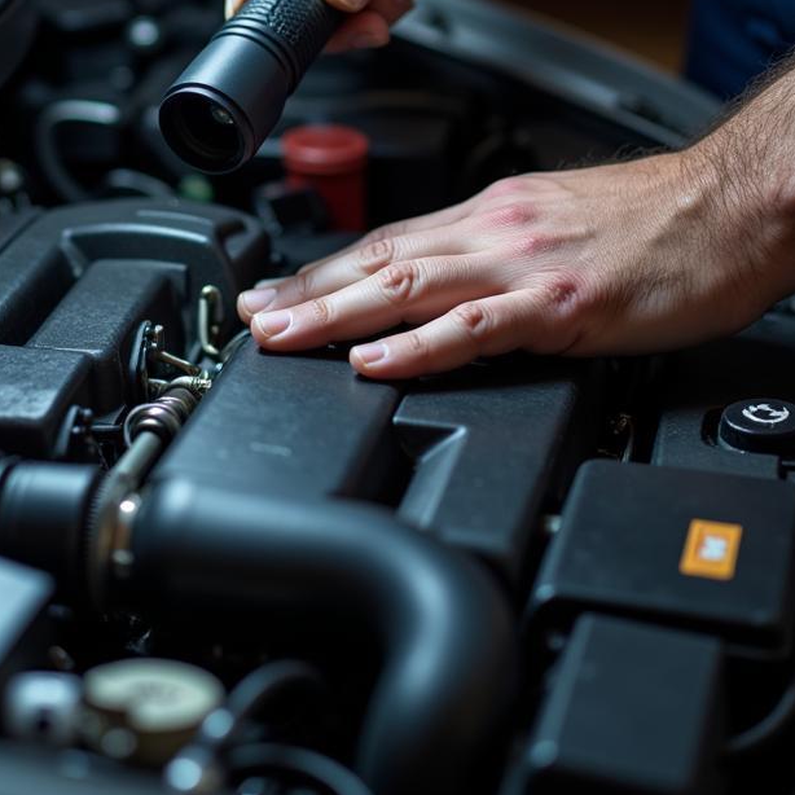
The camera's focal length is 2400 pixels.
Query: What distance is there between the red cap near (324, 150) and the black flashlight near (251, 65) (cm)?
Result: 13.5 cm
